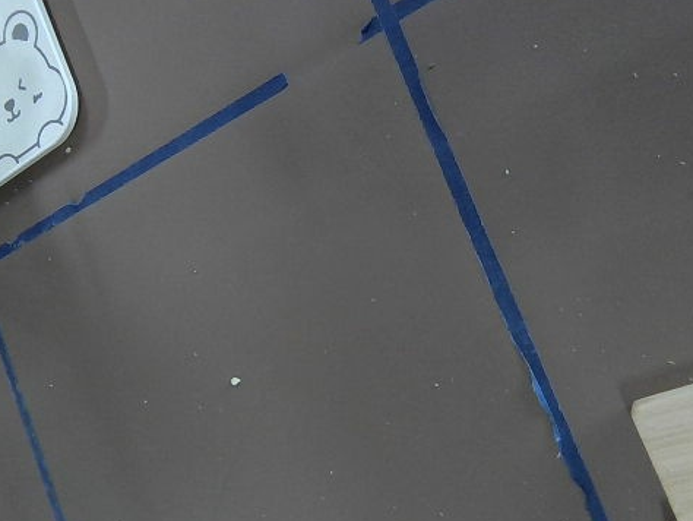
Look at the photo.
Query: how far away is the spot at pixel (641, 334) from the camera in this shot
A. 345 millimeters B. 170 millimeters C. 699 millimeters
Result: A
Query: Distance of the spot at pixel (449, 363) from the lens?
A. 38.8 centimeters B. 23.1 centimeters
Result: A
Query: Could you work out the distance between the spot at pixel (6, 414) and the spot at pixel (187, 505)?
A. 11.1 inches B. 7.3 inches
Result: B
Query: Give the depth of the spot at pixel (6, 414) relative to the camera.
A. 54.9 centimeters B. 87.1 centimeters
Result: A
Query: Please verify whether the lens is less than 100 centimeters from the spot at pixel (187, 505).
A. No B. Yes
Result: B
